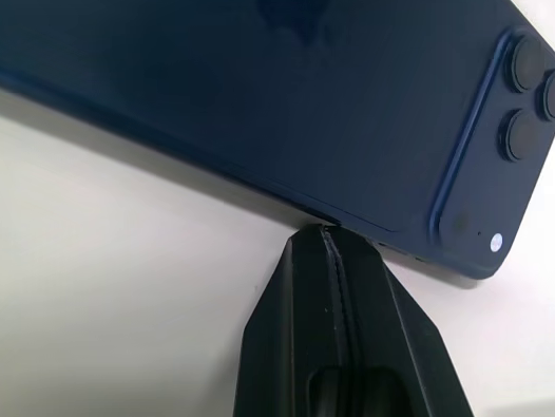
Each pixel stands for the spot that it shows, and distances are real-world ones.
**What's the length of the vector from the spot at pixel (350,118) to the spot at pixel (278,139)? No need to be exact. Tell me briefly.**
roughly 18mm

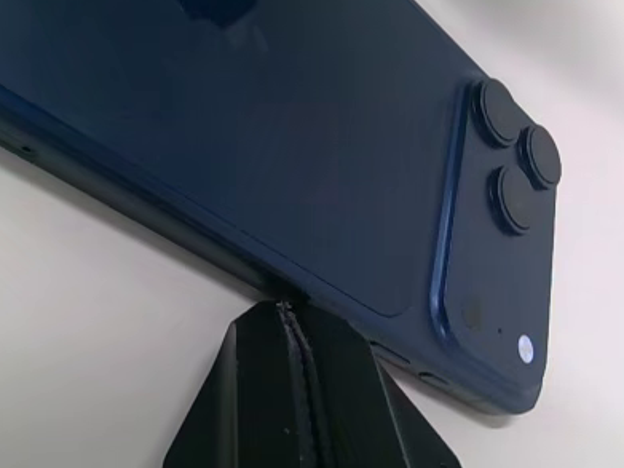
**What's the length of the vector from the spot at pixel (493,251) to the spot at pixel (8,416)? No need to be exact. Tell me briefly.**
roughly 96mm

